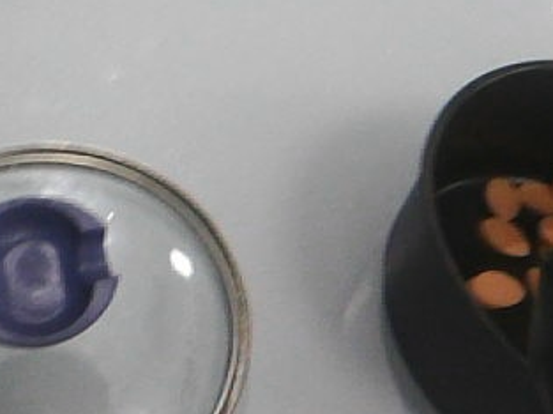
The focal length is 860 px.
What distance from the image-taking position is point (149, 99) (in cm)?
43.8

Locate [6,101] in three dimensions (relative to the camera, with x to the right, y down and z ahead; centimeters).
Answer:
(-13.3, -5.1, 42.2)

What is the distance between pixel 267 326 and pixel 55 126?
0.464 feet

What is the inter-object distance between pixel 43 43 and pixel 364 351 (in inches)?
8.82

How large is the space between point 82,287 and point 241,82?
0.556 ft

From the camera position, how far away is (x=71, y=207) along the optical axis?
33.5cm

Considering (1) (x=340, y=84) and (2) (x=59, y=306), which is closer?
(2) (x=59, y=306)

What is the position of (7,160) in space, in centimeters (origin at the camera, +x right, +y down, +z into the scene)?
(-12.5, -2.2, 40.4)

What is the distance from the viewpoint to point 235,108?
1.460 feet

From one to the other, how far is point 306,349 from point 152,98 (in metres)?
0.15

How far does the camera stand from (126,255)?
39.2 cm

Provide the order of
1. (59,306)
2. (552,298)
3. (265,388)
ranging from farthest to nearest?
(265,388)
(59,306)
(552,298)

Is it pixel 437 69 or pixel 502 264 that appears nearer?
pixel 502 264

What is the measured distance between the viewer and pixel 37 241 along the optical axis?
0.33m

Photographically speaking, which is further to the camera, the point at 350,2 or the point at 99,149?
the point at 350,2

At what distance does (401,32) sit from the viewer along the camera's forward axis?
1.633 ft

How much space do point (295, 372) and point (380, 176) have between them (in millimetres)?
112

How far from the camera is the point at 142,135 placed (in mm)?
426

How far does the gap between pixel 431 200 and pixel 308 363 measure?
0.10 meters

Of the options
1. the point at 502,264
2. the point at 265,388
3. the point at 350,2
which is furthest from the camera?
the point at 350,2

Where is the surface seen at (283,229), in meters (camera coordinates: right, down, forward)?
(0.003, 0.010, 0.412)

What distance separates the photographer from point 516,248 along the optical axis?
0.42 meters

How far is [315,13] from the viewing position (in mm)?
493
